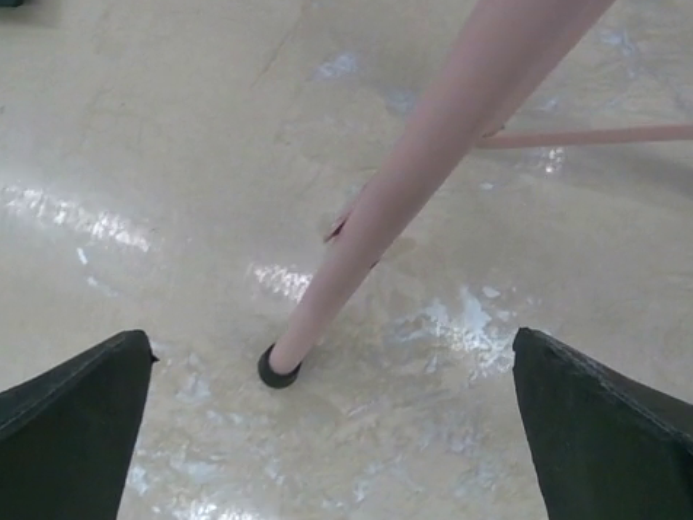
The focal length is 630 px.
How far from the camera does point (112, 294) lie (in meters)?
0.316

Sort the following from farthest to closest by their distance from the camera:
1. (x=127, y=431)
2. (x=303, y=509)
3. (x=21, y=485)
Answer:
(x=303, y=509)
(x=127, y=431)
(x=21, y=485)

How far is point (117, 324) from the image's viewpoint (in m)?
0.316

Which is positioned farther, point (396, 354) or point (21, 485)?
point (396, 354)

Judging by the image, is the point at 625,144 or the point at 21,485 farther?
the point at 625,144

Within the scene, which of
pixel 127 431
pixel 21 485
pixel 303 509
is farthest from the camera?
pixel 303 509

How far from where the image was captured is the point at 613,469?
0.312 ft

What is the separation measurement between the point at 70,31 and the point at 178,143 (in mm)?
83

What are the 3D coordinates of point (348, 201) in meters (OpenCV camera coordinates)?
(0.001, -0.029, 0.317)

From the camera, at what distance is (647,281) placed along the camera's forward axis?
1.031 feet

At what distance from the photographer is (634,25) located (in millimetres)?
320

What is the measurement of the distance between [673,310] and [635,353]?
0.092ft

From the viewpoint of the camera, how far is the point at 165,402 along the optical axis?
31.3cm

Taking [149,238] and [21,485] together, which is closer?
[21,485]

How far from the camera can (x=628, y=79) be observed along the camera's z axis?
1.047ft

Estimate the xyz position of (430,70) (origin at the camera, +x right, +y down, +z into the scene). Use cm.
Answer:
(4.2, -9.6, 32.0)

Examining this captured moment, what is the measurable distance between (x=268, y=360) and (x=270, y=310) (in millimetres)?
25

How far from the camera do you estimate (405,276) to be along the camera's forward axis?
315 mm

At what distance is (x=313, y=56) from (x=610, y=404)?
0.264 m

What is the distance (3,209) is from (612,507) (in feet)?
1.039

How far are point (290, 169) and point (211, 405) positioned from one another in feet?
0.407

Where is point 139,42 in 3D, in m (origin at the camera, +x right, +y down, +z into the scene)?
(-0.107, -0.112, 0.322)

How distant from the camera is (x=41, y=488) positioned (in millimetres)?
92
